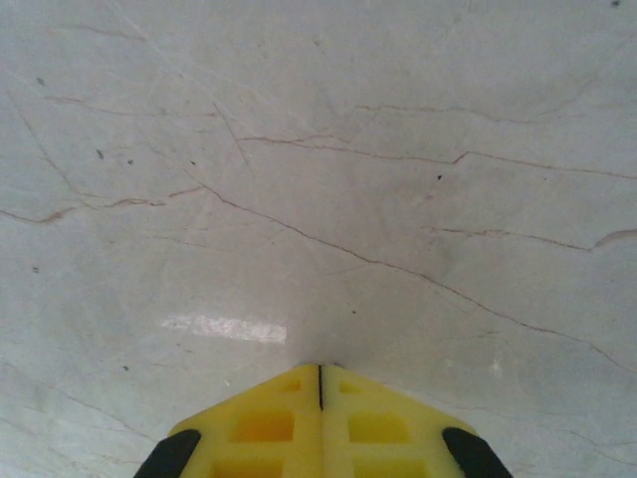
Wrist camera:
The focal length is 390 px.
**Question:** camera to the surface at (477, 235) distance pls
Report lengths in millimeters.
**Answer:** The camera is 88 mm from the surface at (477, 235).

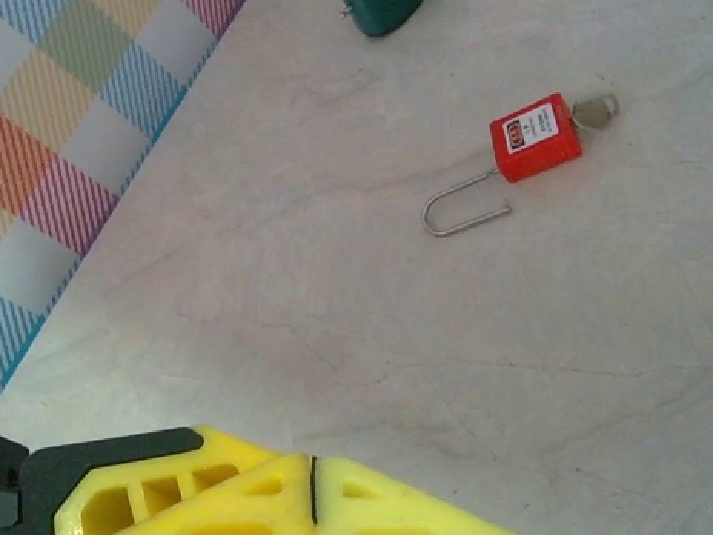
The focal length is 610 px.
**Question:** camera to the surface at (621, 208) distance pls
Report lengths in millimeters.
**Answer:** The camera is 333 mm from the surface at (621, 208).

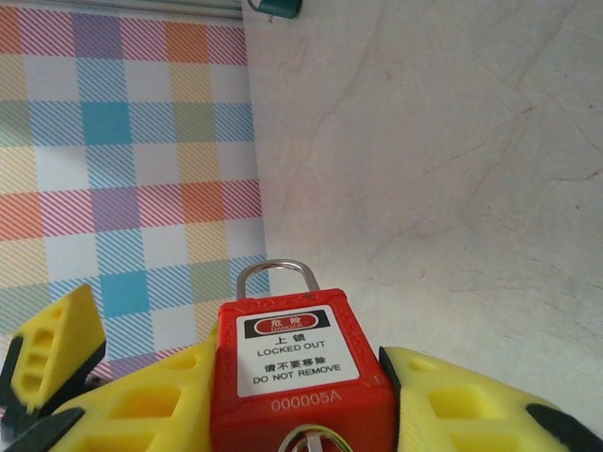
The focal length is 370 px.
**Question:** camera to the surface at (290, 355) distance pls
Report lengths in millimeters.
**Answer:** The camera is 84 mm from the surface at (290, 355).

